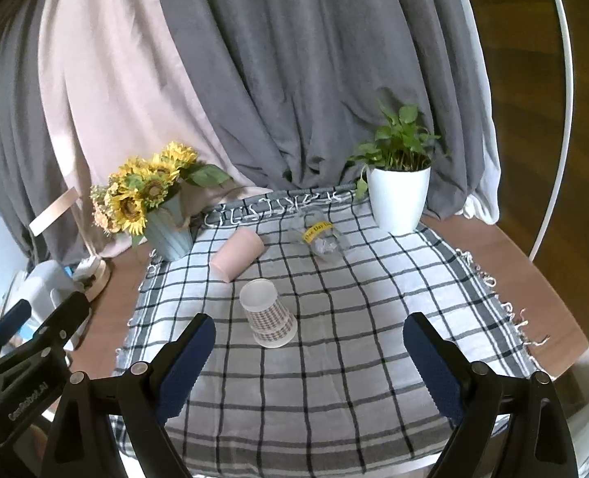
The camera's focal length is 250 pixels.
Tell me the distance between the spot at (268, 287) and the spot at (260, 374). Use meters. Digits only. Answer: 0.133
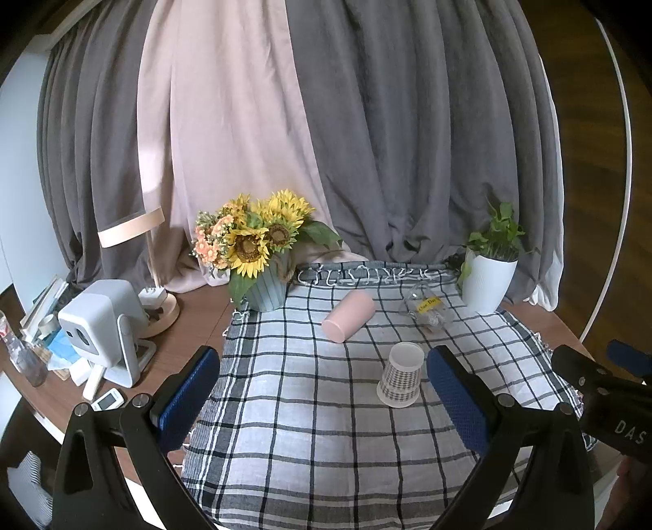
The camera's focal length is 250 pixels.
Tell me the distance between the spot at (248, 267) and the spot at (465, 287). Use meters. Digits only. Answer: 0.524
